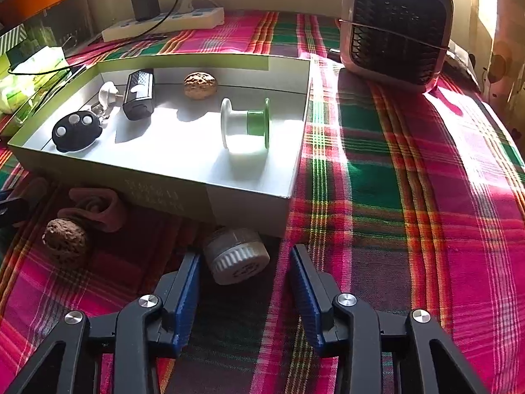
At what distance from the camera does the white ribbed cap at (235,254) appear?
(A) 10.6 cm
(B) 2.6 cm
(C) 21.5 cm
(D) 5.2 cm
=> A
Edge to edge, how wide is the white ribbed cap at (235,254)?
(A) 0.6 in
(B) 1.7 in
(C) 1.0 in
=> C
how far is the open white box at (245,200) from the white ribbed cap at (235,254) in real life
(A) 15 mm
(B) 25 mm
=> B
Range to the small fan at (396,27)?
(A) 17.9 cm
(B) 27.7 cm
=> A
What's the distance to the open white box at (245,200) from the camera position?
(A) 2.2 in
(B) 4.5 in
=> B
